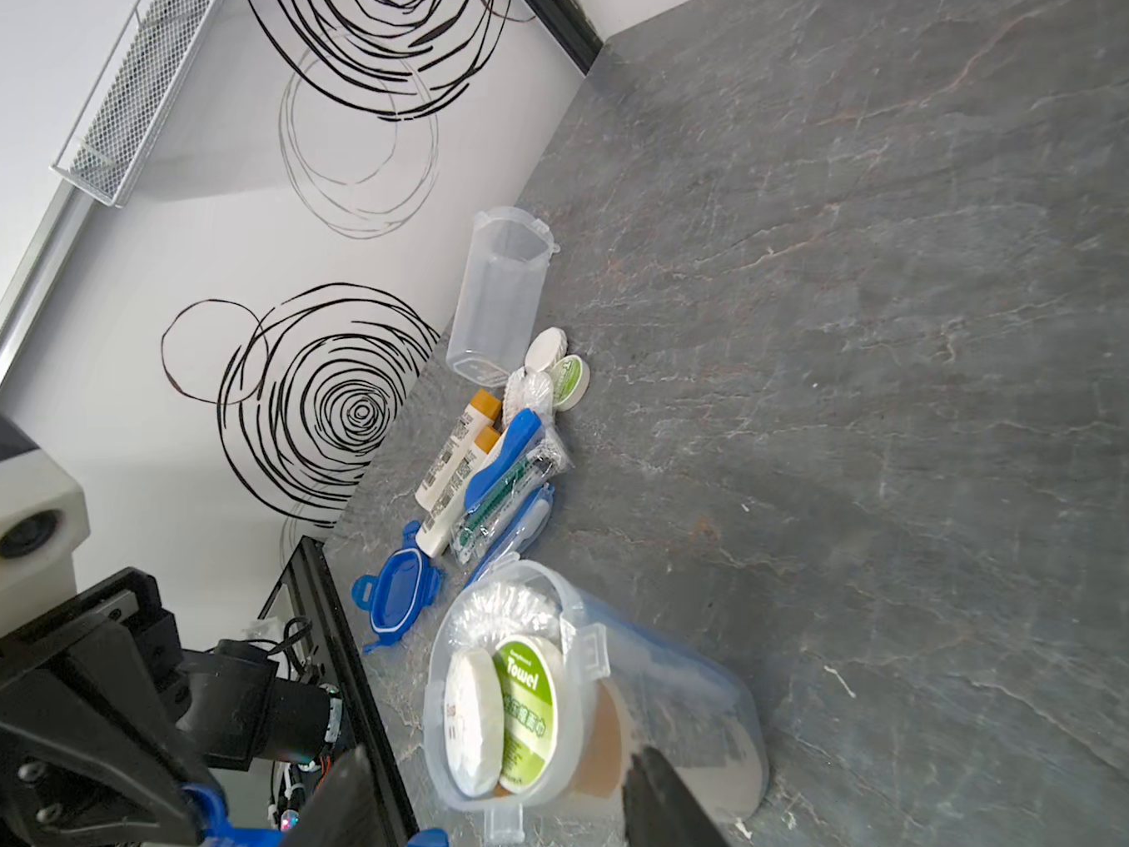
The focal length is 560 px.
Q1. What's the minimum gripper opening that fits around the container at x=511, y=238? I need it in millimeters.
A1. 74mm

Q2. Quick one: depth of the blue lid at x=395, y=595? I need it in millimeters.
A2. 540mm

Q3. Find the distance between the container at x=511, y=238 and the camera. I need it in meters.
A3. 0.530m

